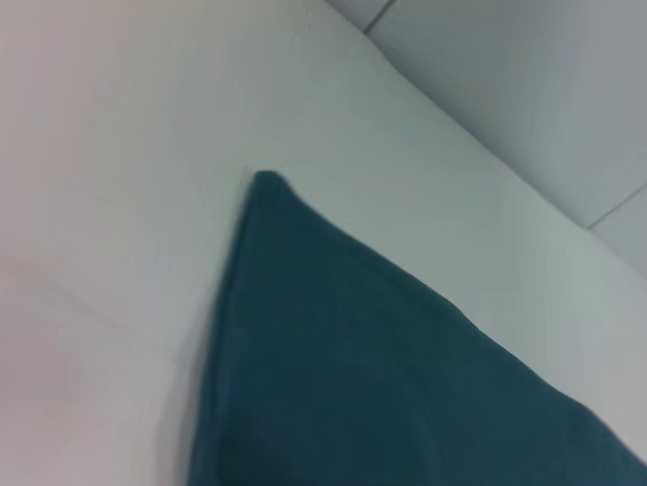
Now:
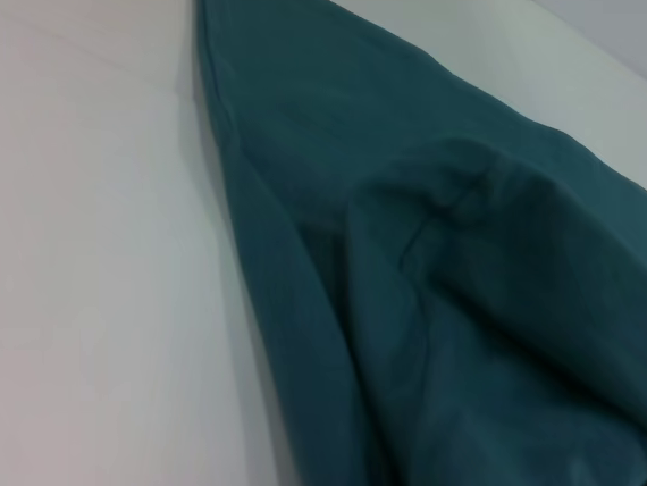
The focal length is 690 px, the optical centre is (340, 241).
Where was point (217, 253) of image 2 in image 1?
out of view
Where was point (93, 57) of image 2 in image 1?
[101, 320]
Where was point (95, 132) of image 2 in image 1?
[71, 413]
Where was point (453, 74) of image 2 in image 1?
[481, 327]
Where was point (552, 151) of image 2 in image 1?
[571, 426]
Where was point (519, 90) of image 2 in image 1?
[551, 344]
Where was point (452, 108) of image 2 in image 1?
[469, 370]
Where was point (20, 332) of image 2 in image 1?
out of view
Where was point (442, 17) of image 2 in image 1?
[486, 255]
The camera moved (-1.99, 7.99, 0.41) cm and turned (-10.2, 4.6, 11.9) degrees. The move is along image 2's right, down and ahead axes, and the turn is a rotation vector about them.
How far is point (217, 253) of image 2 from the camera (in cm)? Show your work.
Match in image 1: out of view, so can't triangulate
Depth ≈ 24.9 cm
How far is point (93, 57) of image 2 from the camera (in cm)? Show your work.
Match in image 1: (101, 320)
Lens distortion: small
Corrected for the turn = (101, 320) rotated by (10.2, -4.6, -11.9) degrees = (50, 252)
Disparity in y = 252 - 57 = 195 px
Pixels from centre = 252 - 241 = 11 px
Depth = (focal length × move down - pixels from centre × move ahead) / disparity = (690 × 7.99 - 11 × 0.41) / 195 = (5513.1 - 4.51) / 195 = 5508.59 / 195 = 28.2 cm
